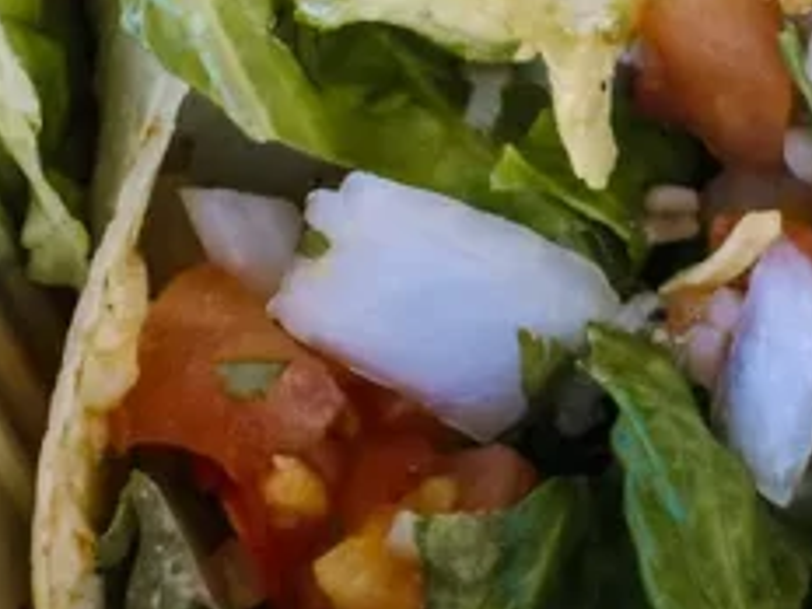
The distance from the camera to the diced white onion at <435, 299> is 0.30m.
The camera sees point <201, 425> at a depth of 0.30m.
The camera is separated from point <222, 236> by 0.31m.
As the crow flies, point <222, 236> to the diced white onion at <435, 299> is 0.02m.
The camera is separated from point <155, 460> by 0.30m.
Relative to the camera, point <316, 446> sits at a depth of 0.30m.
